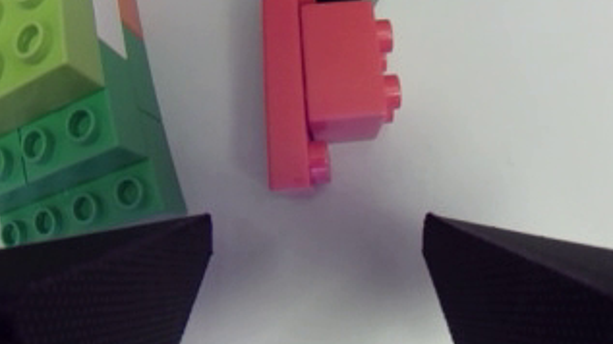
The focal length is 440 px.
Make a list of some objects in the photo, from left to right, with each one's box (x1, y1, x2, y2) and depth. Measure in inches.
1. green toy brick: [0, 116, 186, 245], 4.4 in
2. green toy brick: [124, 31, 162, 120], 5.2 in
3. red toy brick: [302, 0, 400, 143], 4.2 in

